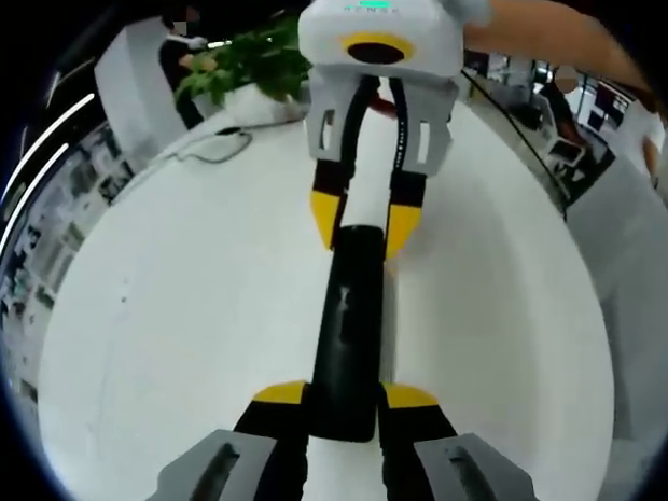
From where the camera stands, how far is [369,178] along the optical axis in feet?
0.925

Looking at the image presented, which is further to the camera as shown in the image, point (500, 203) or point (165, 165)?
point (165, 165)

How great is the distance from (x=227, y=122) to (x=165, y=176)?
0.350m

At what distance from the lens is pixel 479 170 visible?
0.916 ft

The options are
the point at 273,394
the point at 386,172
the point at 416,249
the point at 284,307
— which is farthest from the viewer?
the point at 386,172

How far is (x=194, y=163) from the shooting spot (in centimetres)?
45.5

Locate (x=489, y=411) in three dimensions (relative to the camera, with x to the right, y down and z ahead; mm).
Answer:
(108, 110, 101)

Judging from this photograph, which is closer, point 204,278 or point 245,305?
point 245,305

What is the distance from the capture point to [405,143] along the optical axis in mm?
123

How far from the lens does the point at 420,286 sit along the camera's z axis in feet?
0.575

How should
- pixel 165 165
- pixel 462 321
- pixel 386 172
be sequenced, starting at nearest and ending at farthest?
1. pixel 462 321
2. pixel 386 172
3. pixel 165 165

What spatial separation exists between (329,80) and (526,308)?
231 millimetres

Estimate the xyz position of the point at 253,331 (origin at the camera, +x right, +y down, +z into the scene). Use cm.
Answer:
(-6.6, 6.4, 16.9)

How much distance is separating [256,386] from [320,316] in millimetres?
74

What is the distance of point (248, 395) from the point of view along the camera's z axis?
13.5 cm

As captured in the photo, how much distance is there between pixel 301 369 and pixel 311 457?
0.066 meters

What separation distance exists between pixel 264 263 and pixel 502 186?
32.4 cm

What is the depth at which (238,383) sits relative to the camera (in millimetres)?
142

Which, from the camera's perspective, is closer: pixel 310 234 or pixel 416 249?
pixel 416 249

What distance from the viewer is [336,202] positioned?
150 millimetres

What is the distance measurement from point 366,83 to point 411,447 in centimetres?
17.3

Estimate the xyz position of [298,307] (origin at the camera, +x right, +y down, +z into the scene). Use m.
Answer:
(-0.028, 0.045, 0.178)

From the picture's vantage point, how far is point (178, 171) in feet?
1.477
